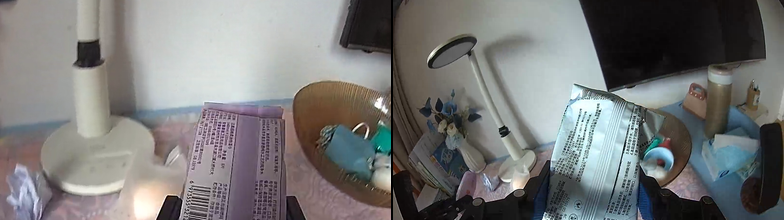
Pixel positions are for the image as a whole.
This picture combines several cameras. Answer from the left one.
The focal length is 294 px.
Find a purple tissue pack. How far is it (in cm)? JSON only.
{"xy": [234, 187], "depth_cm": 10.7}
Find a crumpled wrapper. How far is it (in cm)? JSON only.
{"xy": [26, 194], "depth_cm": 24.4}
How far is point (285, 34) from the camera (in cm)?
48.8
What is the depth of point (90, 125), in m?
0.362
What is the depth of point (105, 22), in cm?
36.5
